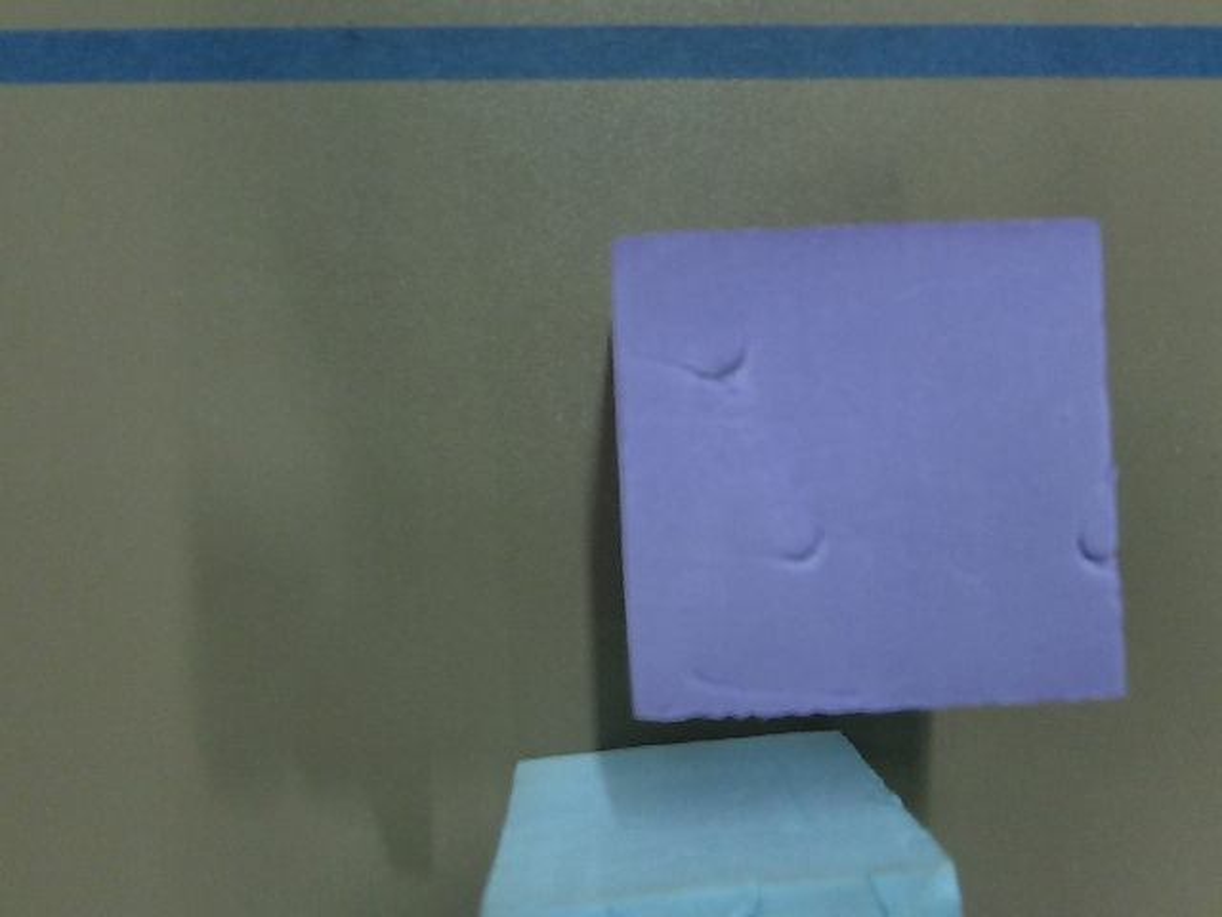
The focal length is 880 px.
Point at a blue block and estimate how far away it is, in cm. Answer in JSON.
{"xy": [774, 826], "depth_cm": 12.4}
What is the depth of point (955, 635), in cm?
10.8
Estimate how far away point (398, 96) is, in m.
0.168
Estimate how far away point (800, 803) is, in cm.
13.1
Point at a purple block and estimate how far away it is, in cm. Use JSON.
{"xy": [867, 476], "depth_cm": 10.8}
